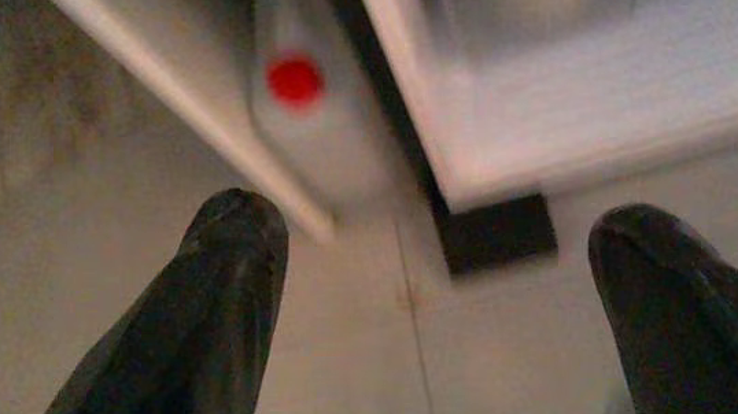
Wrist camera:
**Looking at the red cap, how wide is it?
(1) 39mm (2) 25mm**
1

